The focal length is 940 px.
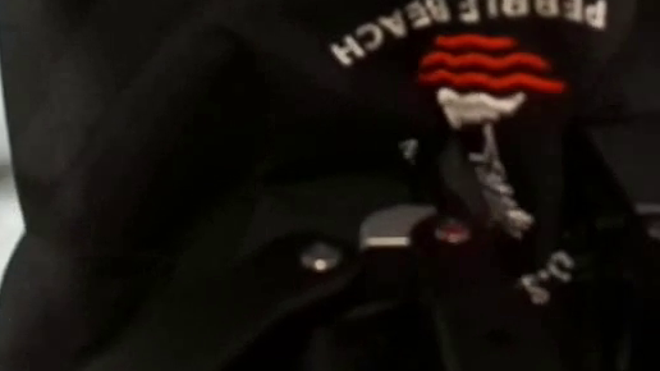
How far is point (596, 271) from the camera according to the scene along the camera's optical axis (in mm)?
145

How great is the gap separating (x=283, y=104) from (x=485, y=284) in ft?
0.153

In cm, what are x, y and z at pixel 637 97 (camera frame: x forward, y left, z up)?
(14.8, -4.9, 1.4)

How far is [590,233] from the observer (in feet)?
0.484

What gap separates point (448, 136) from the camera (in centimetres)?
14.6

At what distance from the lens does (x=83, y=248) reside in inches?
6.25

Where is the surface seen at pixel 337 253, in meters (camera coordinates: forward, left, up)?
(0.124, -0.001, -0.009)

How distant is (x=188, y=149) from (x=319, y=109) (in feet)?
0.073

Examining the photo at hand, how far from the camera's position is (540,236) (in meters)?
0.149

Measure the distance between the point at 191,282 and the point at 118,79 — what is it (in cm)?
3.8

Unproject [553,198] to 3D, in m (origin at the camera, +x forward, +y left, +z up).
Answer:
(0.149, -0.035, -0.002)

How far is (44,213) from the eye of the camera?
0.552 feet

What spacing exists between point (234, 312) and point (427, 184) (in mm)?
47

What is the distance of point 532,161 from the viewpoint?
0.483ft

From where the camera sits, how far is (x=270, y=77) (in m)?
0.146

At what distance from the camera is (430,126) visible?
0.146 meters
